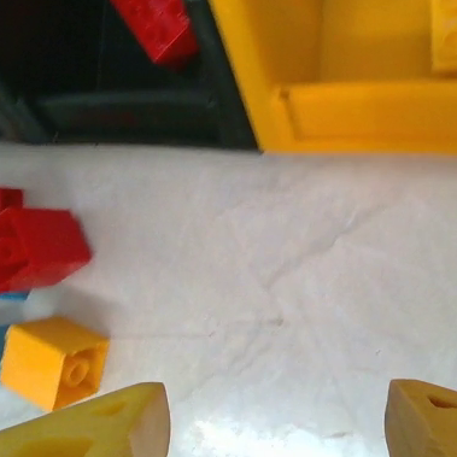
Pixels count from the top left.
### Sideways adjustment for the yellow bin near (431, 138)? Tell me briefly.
Around 5.2 cm to the right.

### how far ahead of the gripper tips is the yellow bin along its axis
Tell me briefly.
8.7 cm forward.

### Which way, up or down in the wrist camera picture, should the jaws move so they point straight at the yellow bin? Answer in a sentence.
The gripper should go up.

